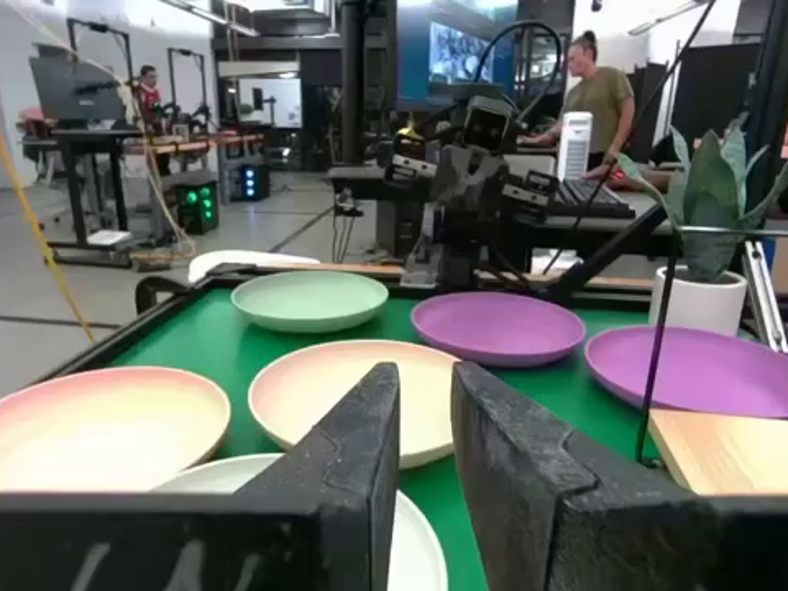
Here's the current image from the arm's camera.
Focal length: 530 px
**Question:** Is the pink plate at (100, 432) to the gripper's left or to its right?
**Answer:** left

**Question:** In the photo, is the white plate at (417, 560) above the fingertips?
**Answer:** no

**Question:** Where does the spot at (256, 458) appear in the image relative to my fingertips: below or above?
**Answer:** below

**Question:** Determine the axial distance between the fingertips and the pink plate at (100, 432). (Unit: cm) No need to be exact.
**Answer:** 26 centimetres

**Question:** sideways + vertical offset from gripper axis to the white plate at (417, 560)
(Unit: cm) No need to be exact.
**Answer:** right: 1 centimetre; down: 17 centimetres

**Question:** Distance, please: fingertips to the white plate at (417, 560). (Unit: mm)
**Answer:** 211 millimetres

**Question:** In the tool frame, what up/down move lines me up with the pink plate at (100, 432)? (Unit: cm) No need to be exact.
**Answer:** down: 19 centimetres

